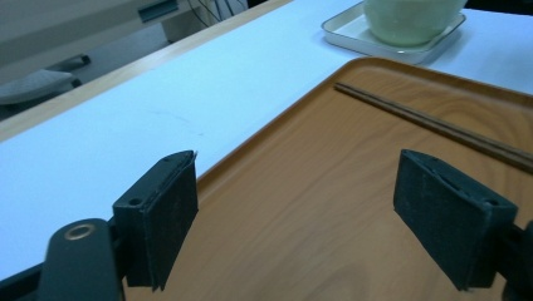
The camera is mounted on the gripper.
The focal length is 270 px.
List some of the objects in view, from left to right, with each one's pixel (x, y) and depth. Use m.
- brown wooden tray: [303, 210]; 0.192 m
- white rectangular tray: [348, 29]; 0.394 m
- brown chopstick: [521, 159]; 0.200 m

